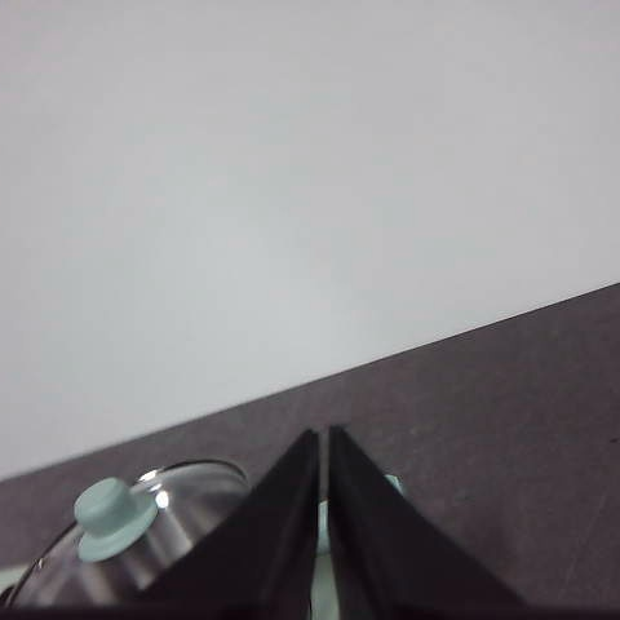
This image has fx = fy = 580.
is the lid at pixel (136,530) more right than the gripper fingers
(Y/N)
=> N.
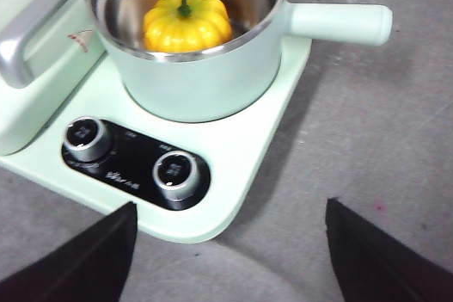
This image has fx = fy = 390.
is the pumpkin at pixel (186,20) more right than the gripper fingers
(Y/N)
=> N.
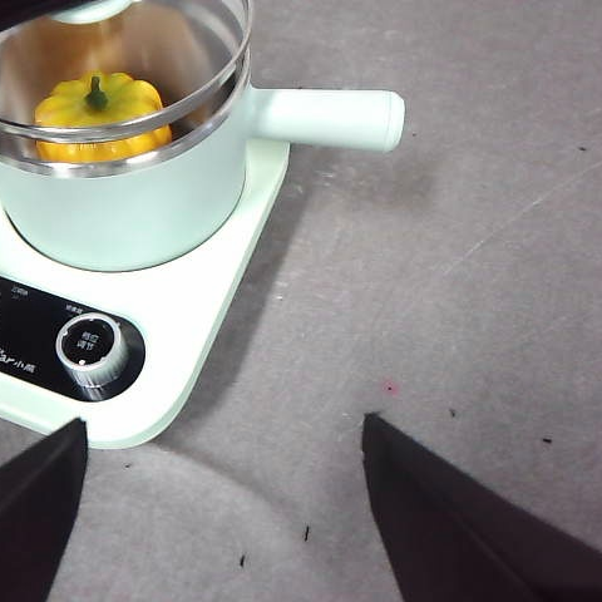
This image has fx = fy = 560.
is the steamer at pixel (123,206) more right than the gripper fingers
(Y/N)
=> N.
